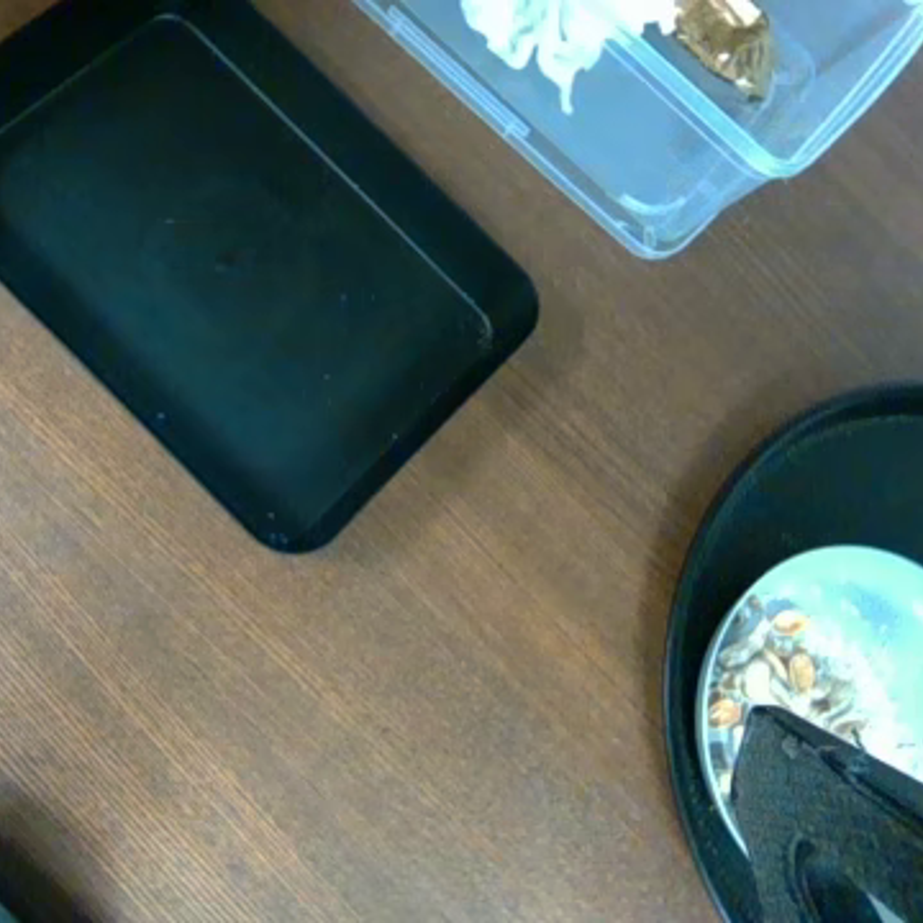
> Question for the scene: gripper goes 20 cm ahead in its facing direction — is the black tray near x=278, y=293 still beyond it? Reply YES or NO.
YES
> Whether the black tray near x=278, y=293 is to the gripper's right. Reply YES or NO.
NO
